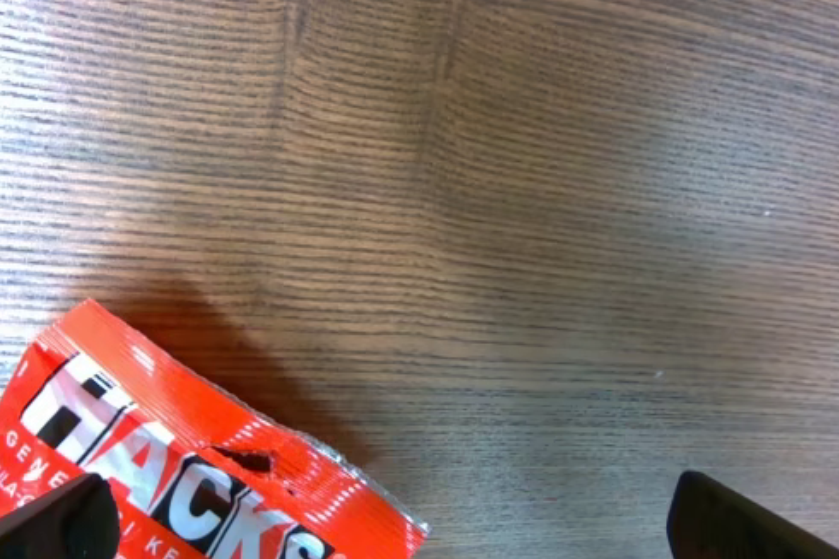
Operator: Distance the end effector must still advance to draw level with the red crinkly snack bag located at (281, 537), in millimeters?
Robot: roughly 34 millimeters
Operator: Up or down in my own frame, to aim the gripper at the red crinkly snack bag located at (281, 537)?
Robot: down
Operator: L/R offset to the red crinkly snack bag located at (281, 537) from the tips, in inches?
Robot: 1.1 inches to the left
